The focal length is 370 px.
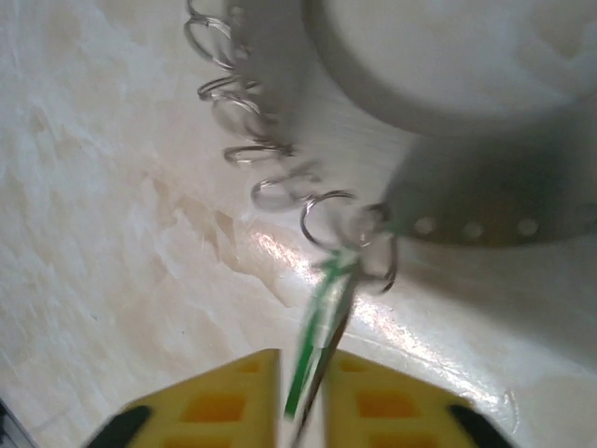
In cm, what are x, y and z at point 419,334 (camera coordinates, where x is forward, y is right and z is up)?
(11.5, 3.8, -3.4)

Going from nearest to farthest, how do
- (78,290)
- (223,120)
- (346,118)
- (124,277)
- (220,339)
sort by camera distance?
(346,118), (223,120), (220,339), (124,277), (78,290)

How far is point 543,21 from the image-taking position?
0.084m

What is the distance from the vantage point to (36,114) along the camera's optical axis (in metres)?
0.194

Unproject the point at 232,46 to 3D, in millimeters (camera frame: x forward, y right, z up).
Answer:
(126, -23, 63)

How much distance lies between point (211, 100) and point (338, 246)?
7.1cm

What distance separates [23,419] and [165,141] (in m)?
0.295

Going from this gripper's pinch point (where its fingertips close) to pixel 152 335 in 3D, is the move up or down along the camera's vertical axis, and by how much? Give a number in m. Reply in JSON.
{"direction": "down", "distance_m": 0.019}

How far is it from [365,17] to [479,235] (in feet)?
0.226

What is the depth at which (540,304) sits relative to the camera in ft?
0.317

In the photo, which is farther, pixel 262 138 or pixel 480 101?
pixel 262 138

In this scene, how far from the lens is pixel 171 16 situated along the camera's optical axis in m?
0.136

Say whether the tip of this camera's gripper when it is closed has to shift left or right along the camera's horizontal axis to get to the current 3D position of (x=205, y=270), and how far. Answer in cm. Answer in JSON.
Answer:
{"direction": "left", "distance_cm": 4.0}

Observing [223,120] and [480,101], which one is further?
[223,120]

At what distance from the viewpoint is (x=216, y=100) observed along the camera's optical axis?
134 millimetres

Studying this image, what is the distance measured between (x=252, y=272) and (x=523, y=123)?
0.330 feet

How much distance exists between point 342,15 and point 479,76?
0.140 ft

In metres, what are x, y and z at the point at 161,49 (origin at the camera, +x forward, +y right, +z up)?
(0.142, -0.053, 0.069)

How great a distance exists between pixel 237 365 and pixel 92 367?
0.190m

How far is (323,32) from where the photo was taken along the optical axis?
4.31 inches

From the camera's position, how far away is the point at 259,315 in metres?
0.147

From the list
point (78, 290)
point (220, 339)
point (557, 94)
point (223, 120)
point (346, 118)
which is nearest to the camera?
point (557, 94)

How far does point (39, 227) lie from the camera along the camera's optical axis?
0.218 m

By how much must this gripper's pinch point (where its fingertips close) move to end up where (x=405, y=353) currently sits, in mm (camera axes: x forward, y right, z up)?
(26, 34, -5)

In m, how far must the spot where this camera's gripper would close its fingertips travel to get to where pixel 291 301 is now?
0.045

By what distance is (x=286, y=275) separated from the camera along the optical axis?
0.136m

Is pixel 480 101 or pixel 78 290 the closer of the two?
pixel 480 101
